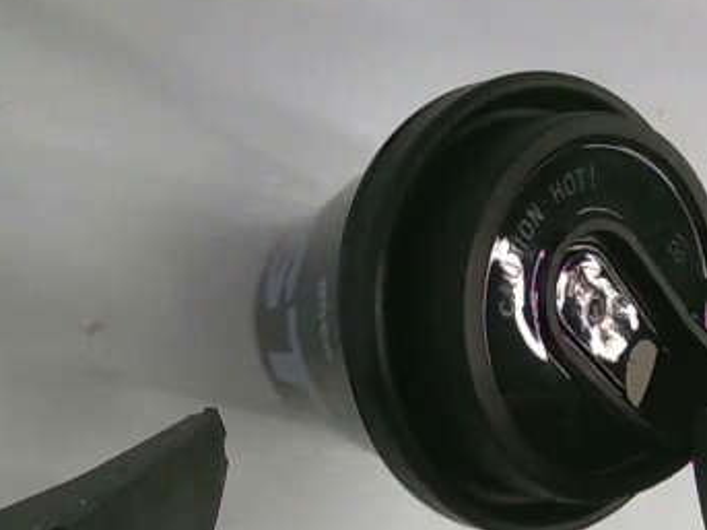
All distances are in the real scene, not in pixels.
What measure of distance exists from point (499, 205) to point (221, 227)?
115 millimetres

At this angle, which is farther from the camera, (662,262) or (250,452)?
(250,452)

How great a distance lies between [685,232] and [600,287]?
23 mm

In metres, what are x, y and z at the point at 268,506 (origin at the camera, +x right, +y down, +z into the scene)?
(-0.024, 0.068, 0.227)

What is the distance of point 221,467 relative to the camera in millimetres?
151

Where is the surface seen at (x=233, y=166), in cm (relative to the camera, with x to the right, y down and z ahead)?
(-3.2, -2.7, 23.4)

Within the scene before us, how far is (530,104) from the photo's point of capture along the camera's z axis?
15.6cm

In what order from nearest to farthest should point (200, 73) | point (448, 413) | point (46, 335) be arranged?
point (448, 413)
point (46, 335)
point (200, 73)

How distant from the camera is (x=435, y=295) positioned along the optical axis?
0.13 metres

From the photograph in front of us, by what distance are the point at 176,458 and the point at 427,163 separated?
6.5cm

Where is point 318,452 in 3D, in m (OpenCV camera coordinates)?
(-0.010, 0.055, 0.234)

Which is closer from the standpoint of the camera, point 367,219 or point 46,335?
point 367,219

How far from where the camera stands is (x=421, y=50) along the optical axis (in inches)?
10.21

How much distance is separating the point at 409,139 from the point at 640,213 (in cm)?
4.6

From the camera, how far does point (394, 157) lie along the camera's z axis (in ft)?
0.47

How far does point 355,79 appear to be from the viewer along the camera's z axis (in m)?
0.25

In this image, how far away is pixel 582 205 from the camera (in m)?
0.14

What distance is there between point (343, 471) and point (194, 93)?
114mm

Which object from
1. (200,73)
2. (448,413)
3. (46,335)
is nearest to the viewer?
(448,413)

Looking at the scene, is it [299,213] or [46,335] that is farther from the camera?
[299,213]

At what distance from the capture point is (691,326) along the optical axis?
14.6 centimetres

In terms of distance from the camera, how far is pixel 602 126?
144 millimetres

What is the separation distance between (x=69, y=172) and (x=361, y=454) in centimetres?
11.0
